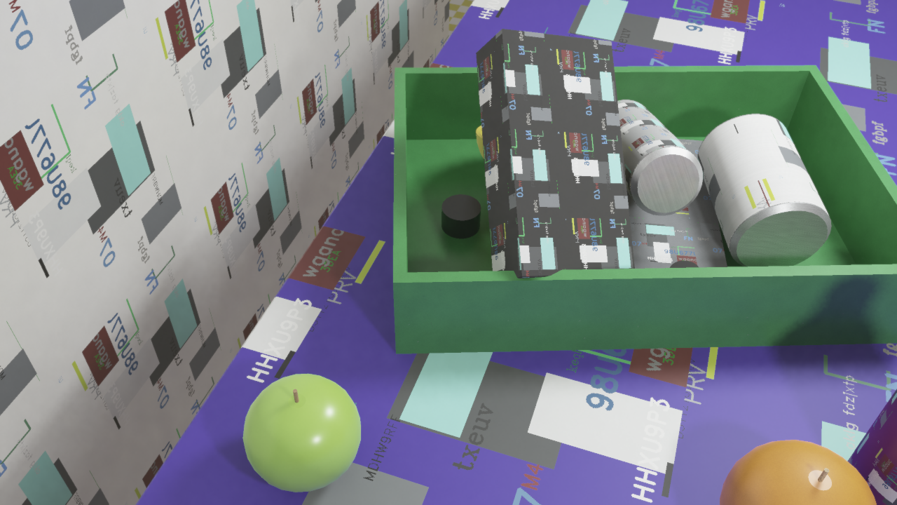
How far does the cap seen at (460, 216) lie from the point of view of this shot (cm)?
65.9
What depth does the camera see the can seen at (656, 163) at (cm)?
57.8
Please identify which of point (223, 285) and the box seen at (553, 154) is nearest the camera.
box seen at (553, 154)
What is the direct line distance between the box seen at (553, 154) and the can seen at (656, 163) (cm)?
7.8
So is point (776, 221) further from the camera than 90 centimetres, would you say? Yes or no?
no
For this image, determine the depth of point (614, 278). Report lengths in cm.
54.2
